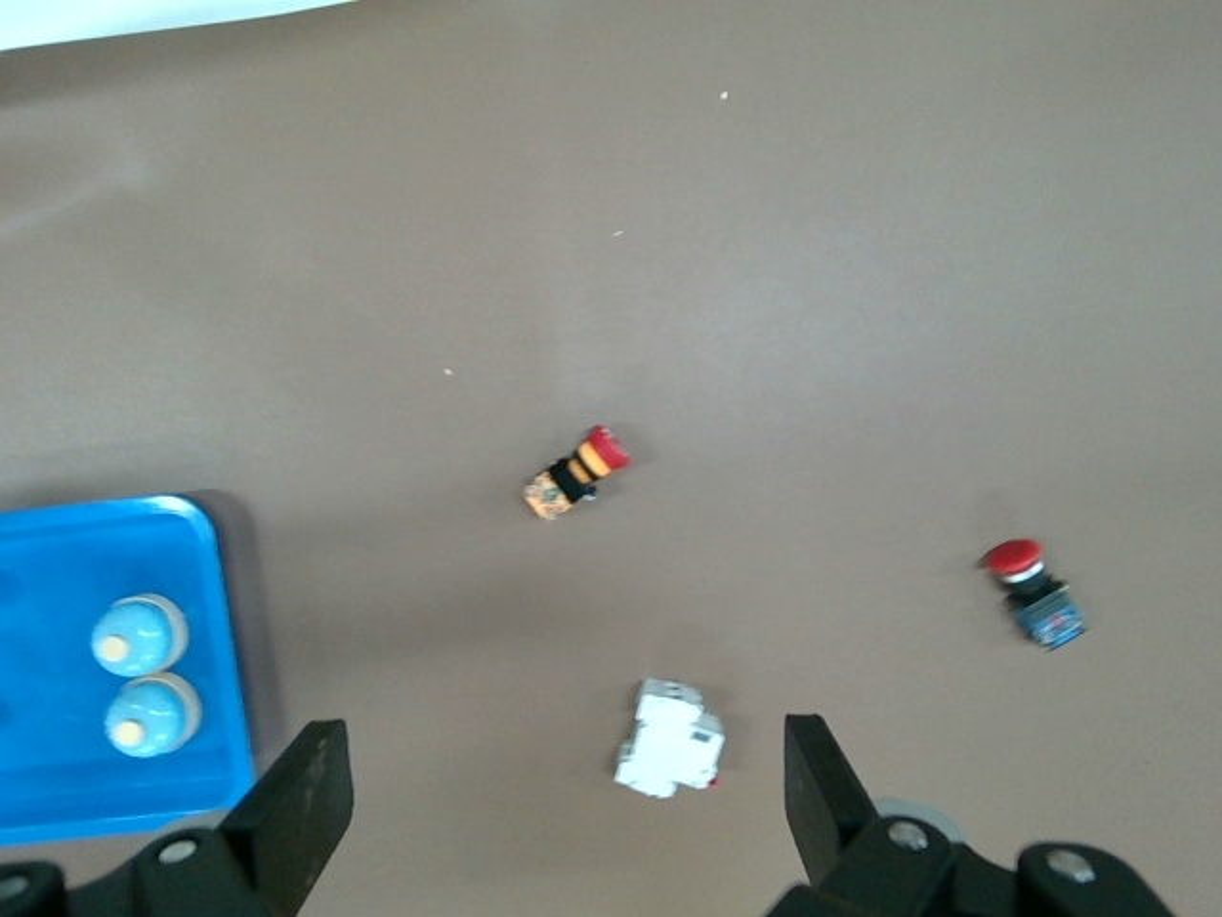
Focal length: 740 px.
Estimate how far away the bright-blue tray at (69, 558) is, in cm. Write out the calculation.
Actual span ≈ 26.6 cm
Edges: (94, 502), (129, 831)
Apparent span = √((129 - 94)² + (831 - 502)²) = 331 px
Depth = focal length × actual span / apparent span = 740 × 26.6 / 331 = 59.5 cm
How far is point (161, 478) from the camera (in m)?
0.589
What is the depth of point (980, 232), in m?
0.546
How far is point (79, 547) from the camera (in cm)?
59.1
